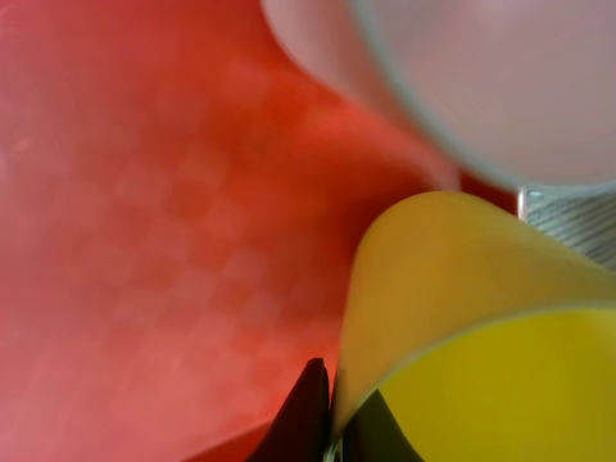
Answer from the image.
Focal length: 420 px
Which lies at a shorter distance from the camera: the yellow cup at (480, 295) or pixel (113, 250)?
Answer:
yellow cup at (480, 295)
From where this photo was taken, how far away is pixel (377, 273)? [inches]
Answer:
3.8
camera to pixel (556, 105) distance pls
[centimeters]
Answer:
5.9
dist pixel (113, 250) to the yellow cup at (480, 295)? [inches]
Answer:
4.1
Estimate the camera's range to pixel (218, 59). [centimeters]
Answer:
11.3
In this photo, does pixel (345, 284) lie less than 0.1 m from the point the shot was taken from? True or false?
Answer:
False.
